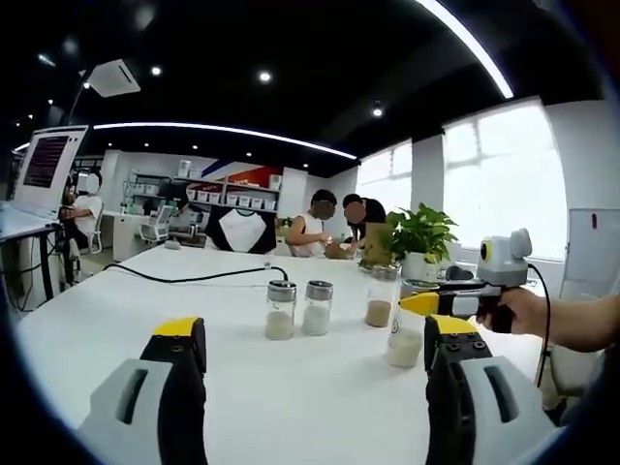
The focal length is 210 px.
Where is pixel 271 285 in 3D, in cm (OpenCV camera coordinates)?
(-6.6, 8.1, 28.6)

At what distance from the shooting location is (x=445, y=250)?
87.1cm

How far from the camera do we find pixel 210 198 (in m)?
4.434

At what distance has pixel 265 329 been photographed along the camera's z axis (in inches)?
11.33

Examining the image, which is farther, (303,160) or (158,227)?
(303,160)

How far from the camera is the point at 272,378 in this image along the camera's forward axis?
185 millimetres

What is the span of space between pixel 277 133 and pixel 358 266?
139.30 inches

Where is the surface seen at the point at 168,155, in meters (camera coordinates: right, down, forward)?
(-3.890, -1.948, 4.005)

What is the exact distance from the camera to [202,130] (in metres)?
3.553

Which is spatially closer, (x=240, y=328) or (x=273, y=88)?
(x=240, y=328)

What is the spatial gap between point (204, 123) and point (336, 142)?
8.810 ft

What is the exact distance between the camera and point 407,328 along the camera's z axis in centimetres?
21.0

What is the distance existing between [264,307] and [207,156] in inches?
210.98

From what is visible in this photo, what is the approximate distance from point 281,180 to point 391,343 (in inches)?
202.28

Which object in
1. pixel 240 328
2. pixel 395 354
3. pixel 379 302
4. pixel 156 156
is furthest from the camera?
pixel 156 156

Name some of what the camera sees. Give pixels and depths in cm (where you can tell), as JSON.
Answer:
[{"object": "potted plant", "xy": [418, 238], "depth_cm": 82.4}, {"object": "black cable", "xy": [196, 279]}, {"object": "brown-powder bottle", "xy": [380, 298], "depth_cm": 36.3}, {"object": "monitor", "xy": [50, 167]}]

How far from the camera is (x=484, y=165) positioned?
1.707 m

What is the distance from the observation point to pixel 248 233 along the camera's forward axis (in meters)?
1.262
